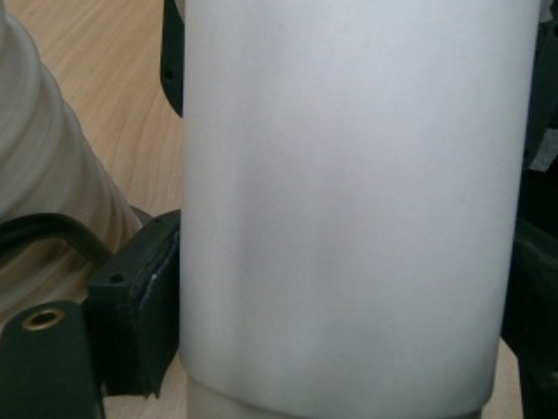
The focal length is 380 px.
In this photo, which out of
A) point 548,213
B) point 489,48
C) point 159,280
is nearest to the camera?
point 489,48

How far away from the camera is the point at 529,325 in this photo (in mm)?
69

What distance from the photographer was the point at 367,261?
0.054 metres

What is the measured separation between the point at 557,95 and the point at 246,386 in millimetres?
93

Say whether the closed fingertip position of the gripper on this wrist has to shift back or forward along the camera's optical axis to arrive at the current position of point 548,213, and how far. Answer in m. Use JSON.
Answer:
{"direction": "forward", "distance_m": 0.151}

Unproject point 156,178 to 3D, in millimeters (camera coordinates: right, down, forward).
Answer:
(-78, -19, 244)

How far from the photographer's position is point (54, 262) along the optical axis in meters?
0.110

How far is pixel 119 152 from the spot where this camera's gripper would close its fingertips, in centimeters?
19.0

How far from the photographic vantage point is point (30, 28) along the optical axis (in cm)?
31.2

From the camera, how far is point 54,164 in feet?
0.330

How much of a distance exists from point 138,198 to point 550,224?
28.1 centimetres

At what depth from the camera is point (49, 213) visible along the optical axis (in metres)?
0.095

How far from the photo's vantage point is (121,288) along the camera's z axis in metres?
0.067

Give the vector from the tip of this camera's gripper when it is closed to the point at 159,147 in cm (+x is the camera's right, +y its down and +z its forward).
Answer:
(-9.4, -4.9, 14.3)

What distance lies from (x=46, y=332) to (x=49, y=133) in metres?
0.056

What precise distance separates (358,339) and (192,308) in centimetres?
3.2

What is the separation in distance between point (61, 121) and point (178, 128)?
0.164 m

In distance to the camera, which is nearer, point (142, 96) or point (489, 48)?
point (489, 48)

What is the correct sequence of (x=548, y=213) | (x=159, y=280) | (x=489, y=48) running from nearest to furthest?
(x=489, y=48) < (x=159, y=280) < (x=548, y=213)

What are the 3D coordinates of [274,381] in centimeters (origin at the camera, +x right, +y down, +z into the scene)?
(-0.1, 2.8, 6.1)

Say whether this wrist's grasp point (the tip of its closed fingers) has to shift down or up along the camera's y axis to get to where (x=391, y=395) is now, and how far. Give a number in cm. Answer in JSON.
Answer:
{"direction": "down", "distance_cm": 2.1}

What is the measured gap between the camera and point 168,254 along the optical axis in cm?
8.2

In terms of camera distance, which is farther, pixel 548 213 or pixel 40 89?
pixel 548 213

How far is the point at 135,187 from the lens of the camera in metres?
0.240

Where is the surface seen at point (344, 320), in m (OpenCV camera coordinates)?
(0.010, 0.017, 0.057)

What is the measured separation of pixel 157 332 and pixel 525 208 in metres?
0.291
